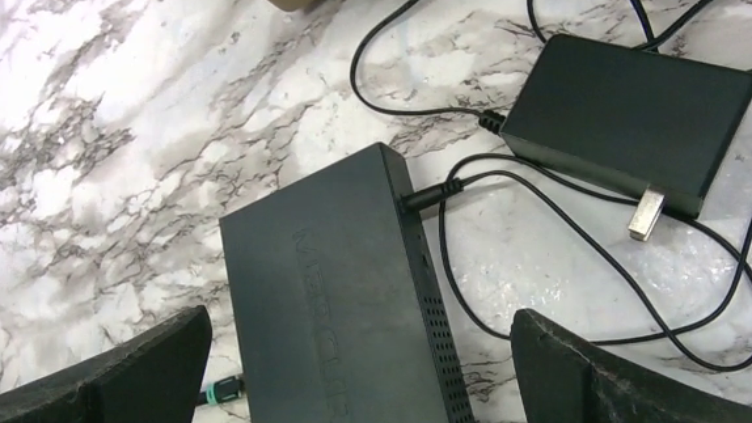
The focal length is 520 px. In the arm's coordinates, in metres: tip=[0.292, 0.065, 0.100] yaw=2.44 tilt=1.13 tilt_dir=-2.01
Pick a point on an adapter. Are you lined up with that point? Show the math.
Adapter: pixel (634, 122)
Going straight down, the gripper lands at: (463, 334)
Gap right in the picture ≈ 0.077 m
Gap up in the picture ≈ 0.067 m
Picture right, in the arm's axes = (cos(yaw), sin(yaw)) = (cos(2.44), sin(2.44)) = (-0.764, 0.645)
Picture up, in the arm's axes = (-sin(yaw), cos(yaw)) = (-0.645, -0.764)
Move = gap right * picture right + gap up * picture up = 0.077 * (-0.764, 0.645) + 0.067 * (-0.645, -0.764) = (-0.102, -0.002) m
Goal = tip + move = (0.292, 0.065) + (-0.102, -0.002) = (0.190, 0.063) m
Distance to move = sqrt((-0.102)^2 + (-0.002)^2) = 0.102 m
Lined up (within 0.02 m)? 0.102 >= 0.02, so no
